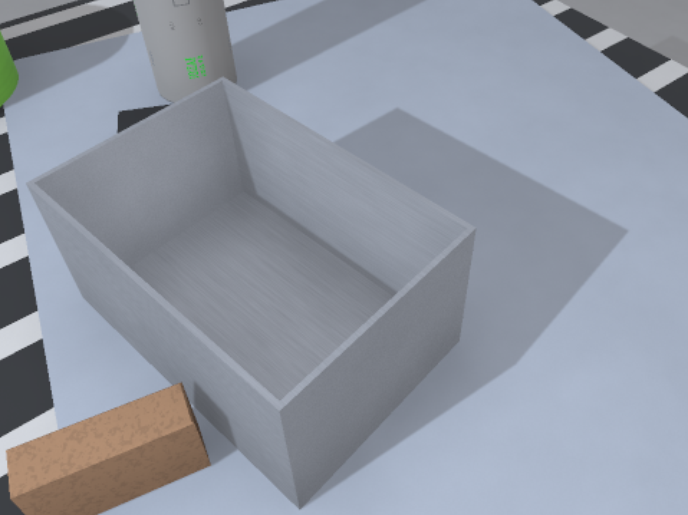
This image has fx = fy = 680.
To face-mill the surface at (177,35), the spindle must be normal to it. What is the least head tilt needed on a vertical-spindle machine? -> ~90 deg
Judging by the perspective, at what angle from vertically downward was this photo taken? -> ~41 deg
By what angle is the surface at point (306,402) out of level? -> ~90 deg
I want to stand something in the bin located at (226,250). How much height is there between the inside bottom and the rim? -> ~8 cm
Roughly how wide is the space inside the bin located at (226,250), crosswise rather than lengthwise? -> ~10 cm
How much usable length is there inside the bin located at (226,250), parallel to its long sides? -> ~15 cm
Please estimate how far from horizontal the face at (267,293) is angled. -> ~0 deg
